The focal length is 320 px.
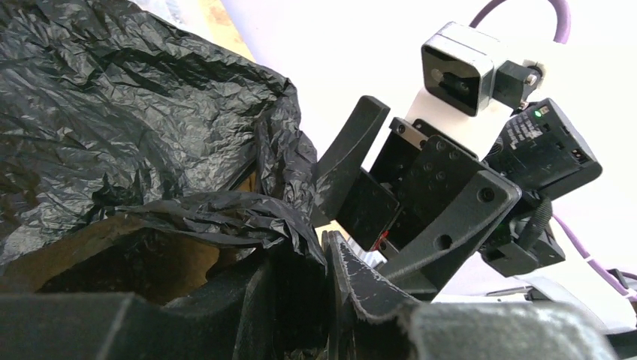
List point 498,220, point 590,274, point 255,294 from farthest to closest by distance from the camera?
point 590,274 > point 498,220 > point 255,294

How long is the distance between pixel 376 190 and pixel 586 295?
0.33 metres

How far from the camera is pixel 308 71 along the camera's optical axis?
28.12 inches

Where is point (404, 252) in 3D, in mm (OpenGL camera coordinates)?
(44, -37, -173)

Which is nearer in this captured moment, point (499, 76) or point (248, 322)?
point (248, 322)

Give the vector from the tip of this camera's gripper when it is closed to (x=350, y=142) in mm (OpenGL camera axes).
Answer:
(26, 52, -70)

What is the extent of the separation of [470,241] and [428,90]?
0.331 feet

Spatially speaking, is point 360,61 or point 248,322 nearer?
point 248,322

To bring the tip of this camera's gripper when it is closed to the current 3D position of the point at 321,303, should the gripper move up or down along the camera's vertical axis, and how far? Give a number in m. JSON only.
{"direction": "down", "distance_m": 0.020}

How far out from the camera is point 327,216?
23.6 cm

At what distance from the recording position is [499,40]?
0.17 meters

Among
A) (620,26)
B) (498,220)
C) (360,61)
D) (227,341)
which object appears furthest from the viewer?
(360,61)

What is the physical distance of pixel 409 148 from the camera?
0.733 ft

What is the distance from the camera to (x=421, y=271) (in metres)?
0.19

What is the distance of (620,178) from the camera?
513 mm

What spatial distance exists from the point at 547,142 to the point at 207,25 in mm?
590

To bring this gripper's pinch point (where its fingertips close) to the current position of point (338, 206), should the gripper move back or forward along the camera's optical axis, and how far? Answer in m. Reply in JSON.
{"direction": "forward", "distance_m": 0.090}

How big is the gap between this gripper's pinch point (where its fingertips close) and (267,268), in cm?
4.3

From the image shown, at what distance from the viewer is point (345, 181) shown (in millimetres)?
227

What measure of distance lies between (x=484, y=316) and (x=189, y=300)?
0.07 meters

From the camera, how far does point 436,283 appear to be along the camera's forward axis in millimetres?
193

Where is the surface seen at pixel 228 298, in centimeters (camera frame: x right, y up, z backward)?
(-2.2, -2.7, -7.4)

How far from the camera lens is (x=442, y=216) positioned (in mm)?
177

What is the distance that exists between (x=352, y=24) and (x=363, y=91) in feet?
0.43

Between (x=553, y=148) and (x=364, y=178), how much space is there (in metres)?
0.13

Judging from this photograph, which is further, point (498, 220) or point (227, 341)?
point (498, 220)

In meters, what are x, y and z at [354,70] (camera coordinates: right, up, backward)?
(0.065, 0.234, -0.672)
